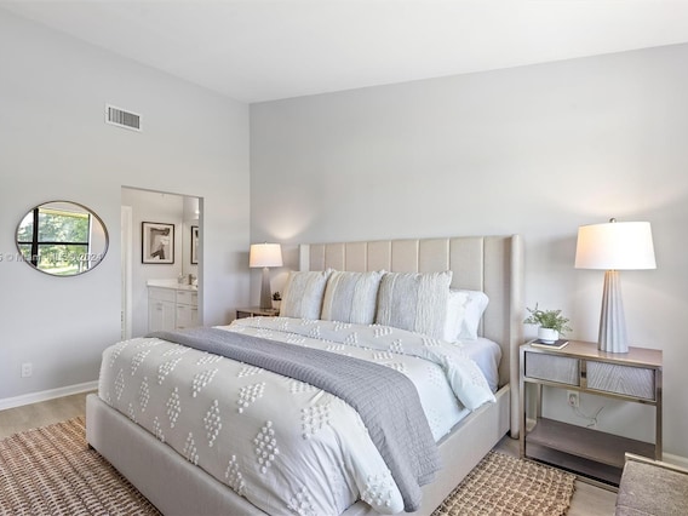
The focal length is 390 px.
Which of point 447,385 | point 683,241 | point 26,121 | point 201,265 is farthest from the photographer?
point 201,265

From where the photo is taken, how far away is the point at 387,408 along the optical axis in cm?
157

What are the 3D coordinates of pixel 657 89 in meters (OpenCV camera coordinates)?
(1.97, -1.06, 2.53)

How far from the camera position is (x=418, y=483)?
1.58 meters

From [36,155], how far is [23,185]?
0.90 ft

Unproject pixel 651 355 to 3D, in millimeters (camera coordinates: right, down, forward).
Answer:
(1761, 561, 2307)

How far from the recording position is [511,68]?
301 centimetres

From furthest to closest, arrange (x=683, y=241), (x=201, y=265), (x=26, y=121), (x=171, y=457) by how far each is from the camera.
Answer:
(x=201, y=265) > (x=26, y=121) > (x=683, y=241) > (x=171, y=457)

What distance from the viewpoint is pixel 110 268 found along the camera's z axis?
3656mm

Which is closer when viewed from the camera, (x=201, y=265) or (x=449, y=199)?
(x=449, y=199)

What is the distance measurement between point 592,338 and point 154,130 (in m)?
4.21

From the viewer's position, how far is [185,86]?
4139 mm

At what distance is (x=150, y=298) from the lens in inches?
217

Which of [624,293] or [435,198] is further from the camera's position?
[435,198]

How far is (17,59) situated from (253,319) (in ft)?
9.22

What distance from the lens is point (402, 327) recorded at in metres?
2.63

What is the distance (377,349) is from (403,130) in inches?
82.2

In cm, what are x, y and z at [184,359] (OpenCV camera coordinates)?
(-82, 52, 201)

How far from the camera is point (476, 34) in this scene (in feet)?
8.86

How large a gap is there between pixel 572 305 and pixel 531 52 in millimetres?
1792

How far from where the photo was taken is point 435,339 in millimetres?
2338

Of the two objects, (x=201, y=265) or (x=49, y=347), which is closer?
(x=49, y=347)

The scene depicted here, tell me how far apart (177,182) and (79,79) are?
1193 mm
